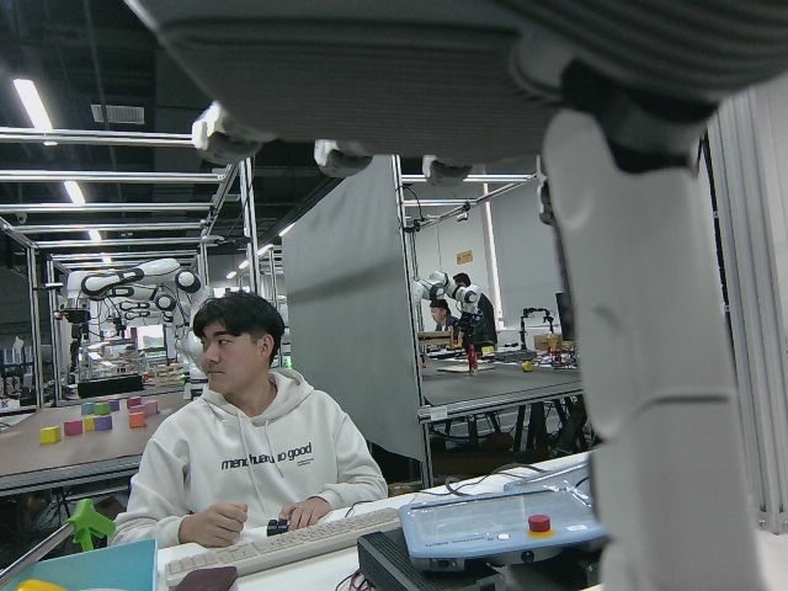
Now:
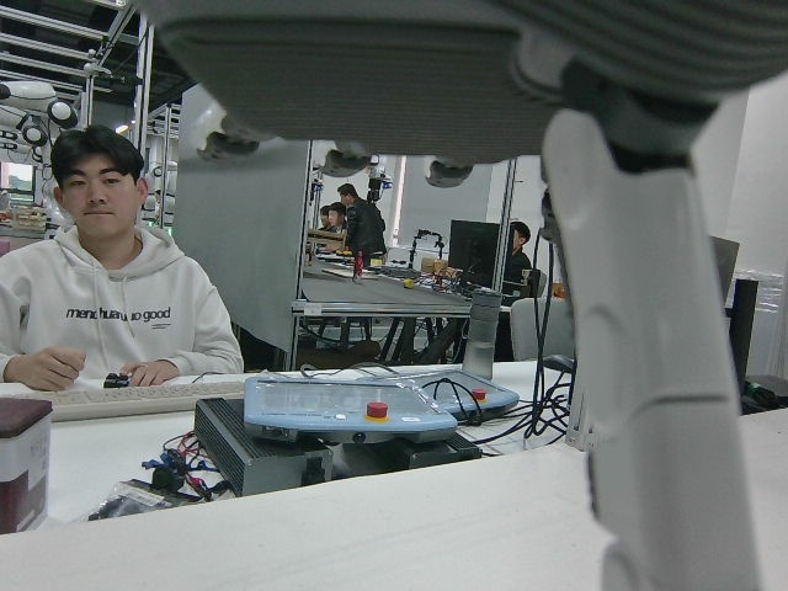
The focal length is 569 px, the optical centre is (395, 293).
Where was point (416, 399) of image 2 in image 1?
[575, 502]
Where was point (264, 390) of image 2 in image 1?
[419, 518]
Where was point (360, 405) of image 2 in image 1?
[519, 519]
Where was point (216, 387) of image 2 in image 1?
[369, 518]
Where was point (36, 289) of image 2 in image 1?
[193, 448]
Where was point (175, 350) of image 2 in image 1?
[322, 484]
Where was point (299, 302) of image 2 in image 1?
[424, 409]
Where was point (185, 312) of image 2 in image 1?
[324, 444]
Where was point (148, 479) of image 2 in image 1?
out of view
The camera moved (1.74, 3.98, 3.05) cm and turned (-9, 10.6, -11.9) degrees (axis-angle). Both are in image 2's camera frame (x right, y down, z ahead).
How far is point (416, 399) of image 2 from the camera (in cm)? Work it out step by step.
Same point in image 1: (575, 502)
Lens distortion: small
Corrected for the turn = (575, 502) rotated by (9, -10.6, 11.9) degrees = (426, 420)
Parallax in y = 420 - 399 = 21 px
Pixels from centre = 420 - 293 = 127 px
Depth = (focal length * move down - pixels from centre * move ahead) / parallax = (569 * 3.98 - 127 * 3.05) / 21 = (2264.62 - 387.35) / 21 = 1877.27 / 21 = 89.4 cm
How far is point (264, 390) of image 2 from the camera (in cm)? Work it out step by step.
Same point in image 1: (419, 518)
Lens distortion: small
Corrected for the turn = (419, 518) rotated by (9, -10.6, 11.9) degrees = (278, 412)
Parallax in y = 412 - 390 = 22 px
Pixels from centre = 412 - 293 = 119 px
Depth = (focal length * move down - pixels from centre * move ahead) / parallax = (569 * 3.98 - 119 * 3.05) / 22 = (2264.62 - 362.95) / 22 = 1901.67 / 22 = 86.4 cm
